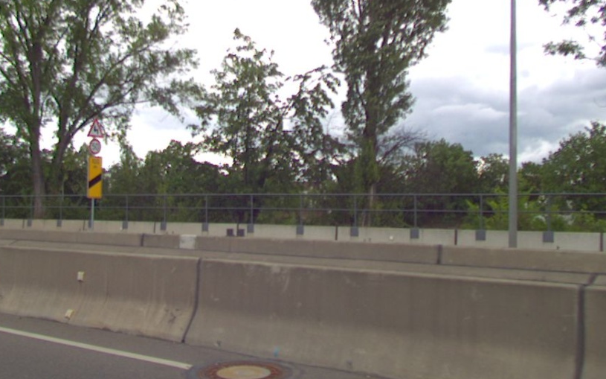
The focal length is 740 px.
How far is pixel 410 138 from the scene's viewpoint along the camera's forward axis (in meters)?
28.6

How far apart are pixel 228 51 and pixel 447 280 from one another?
2754 cm

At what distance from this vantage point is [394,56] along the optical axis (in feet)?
83.0

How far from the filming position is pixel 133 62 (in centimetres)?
3260

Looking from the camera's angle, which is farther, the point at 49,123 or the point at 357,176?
the point at 49,123

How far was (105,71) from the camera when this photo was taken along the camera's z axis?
34890 millimetres

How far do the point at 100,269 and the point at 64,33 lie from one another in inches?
1189

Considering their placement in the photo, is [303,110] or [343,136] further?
[303,110]

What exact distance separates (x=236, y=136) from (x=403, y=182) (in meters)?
7.21

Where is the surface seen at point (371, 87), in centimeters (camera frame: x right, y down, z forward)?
(231, -345, 2609)

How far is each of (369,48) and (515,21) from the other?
7845 millimetres

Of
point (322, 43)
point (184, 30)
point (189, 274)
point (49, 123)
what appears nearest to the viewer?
point (189, 274)

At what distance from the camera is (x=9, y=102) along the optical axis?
113ft

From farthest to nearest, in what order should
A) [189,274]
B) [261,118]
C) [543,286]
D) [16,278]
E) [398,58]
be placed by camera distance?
[261,118] → [398,58] → [16,278] → [189,274] → [543,286]

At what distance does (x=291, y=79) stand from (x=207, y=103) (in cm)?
389

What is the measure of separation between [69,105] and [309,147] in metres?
12.3

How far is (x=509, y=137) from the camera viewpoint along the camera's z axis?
757 inches

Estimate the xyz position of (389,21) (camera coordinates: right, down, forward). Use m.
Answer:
(2.90, -5.59, 25.86)

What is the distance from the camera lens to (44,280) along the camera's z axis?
8555 millimetres

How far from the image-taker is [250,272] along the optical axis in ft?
22.5

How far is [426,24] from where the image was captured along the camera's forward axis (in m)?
25.0

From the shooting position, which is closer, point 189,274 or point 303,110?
point 189,274

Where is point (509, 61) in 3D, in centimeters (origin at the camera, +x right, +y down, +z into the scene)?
(514, -313, 1932)
